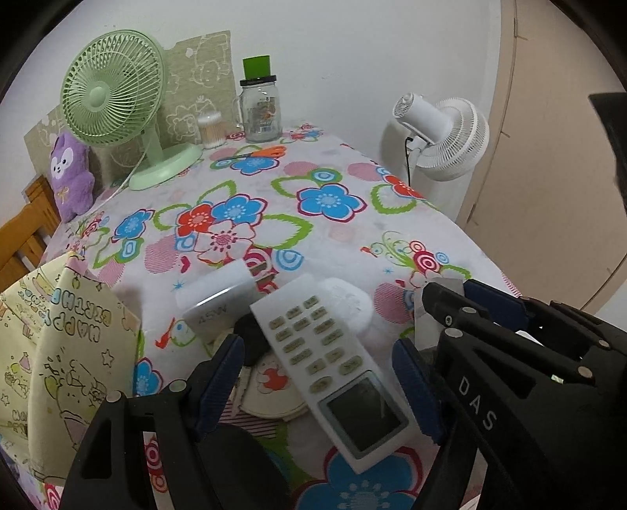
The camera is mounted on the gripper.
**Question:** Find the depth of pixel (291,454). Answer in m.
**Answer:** 0.108

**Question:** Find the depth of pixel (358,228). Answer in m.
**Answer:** 0.247

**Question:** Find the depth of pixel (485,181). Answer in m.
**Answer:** 0.917

